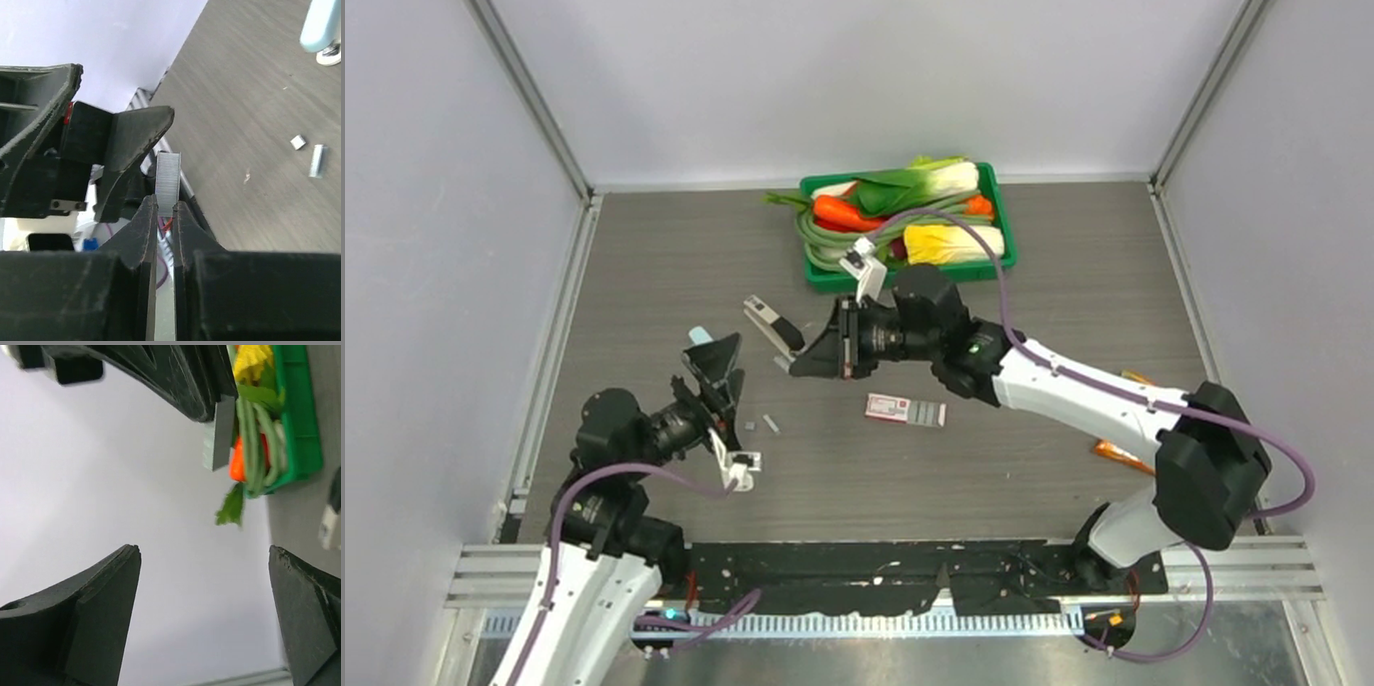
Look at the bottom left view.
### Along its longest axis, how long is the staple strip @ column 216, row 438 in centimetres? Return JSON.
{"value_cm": 3.4}

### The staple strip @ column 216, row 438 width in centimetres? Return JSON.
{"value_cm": 1.4}

